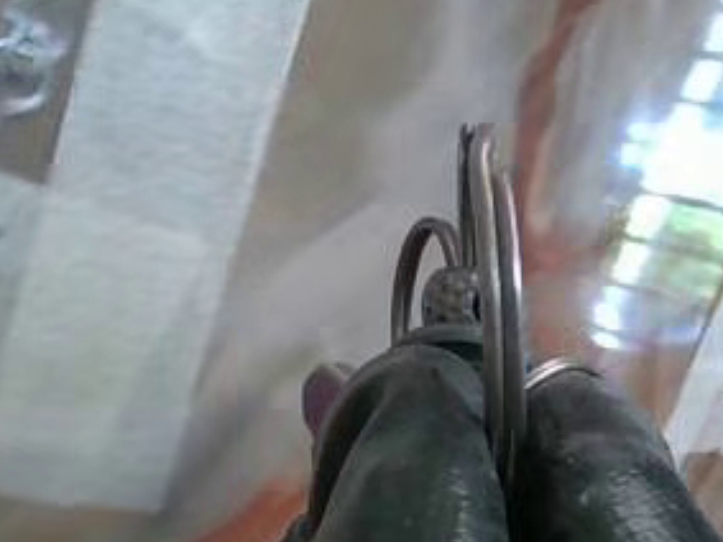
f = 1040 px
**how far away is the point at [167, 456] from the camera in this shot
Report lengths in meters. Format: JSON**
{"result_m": 0.151}

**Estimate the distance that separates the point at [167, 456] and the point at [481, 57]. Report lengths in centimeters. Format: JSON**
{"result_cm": 8.4}

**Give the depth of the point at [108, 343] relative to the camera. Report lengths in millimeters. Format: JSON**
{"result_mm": 133}

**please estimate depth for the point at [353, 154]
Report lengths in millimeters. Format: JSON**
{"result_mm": 157}

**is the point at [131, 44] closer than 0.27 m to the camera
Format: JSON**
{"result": true}

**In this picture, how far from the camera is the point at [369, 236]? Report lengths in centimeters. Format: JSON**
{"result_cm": 16.9}

